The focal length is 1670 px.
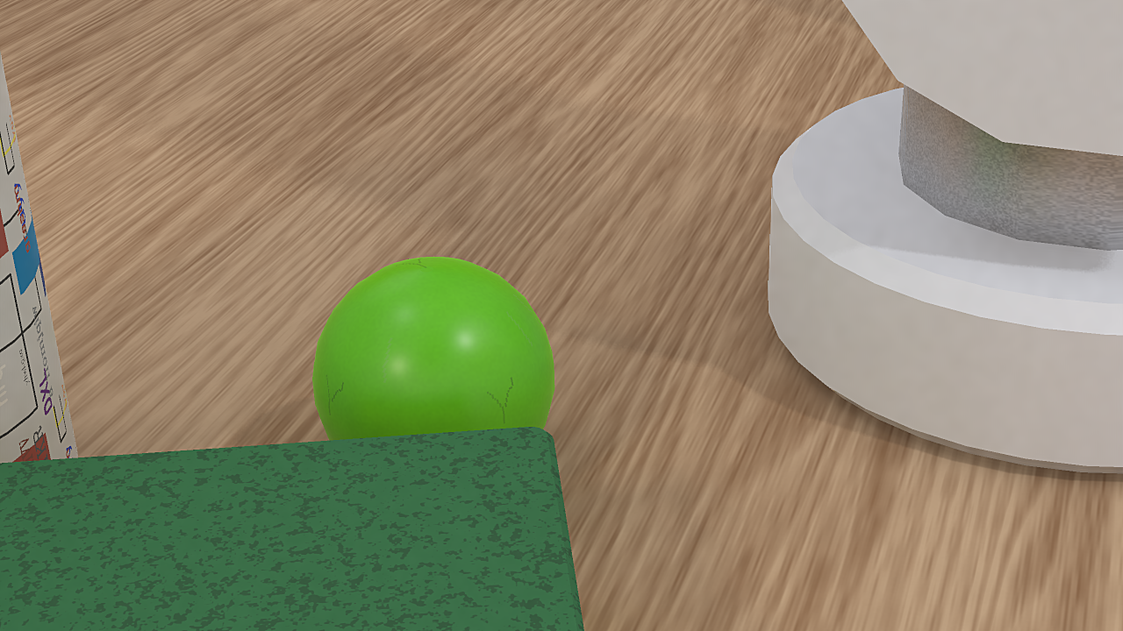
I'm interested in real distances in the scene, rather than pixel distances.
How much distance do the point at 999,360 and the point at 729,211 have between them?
12.4cm

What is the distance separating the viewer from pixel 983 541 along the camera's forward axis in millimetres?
287

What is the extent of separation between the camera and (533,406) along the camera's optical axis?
11.33 inches

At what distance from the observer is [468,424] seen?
0.279 m

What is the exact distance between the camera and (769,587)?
277 mm

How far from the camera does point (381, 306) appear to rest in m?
0.283

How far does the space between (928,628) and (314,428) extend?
125mm

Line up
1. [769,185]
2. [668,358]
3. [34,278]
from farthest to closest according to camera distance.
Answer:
[769,185], [668,358], [34,278]

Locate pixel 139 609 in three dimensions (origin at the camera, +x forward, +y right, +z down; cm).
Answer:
(22.1, -5.6, 3.9)

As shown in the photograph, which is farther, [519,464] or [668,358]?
[668,358]

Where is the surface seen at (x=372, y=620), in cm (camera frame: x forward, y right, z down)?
(21.8, -2.5, 4.0)

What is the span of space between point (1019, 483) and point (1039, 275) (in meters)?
0.038

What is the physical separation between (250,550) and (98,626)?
0.024 metres

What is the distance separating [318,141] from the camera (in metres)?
0.456

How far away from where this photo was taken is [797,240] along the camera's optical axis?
1.069 ft

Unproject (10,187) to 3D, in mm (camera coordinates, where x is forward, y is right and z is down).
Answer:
(269, -89, -21)

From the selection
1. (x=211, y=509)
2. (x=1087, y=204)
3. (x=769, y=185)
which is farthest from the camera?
(x=769, y=185)

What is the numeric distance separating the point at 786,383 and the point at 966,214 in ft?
0.162

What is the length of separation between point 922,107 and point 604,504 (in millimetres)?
100

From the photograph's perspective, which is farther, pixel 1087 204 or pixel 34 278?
pixel 1087 204

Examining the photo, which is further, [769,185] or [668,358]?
[769,185]

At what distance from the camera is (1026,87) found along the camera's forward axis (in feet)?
0.926

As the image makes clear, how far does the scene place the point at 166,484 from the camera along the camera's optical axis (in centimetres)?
24.7
